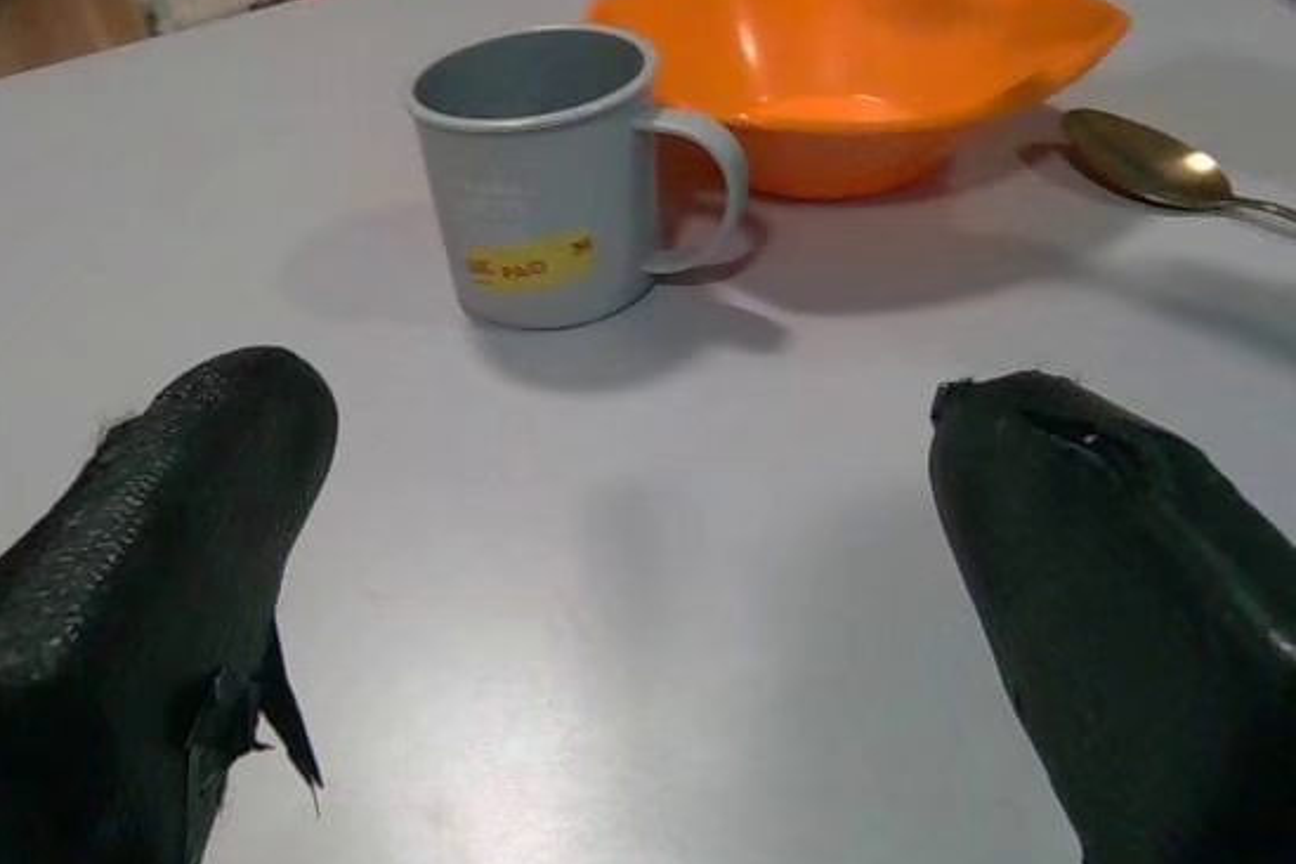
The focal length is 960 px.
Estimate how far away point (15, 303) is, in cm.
38.2
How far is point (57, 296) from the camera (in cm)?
38.1
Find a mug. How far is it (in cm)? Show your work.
Location: (537, 121)
Opposite edges: (436, 207), (726, 131)
Span in the image = sqrt((726 - 436)**2 + (207 - 131)**2) = 300 px
True span ~ 9.2 cm
Depth = focal length * true span / span in the image = 960 * 9.2 / 300 = 29.4 cm
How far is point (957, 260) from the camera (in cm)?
32.7
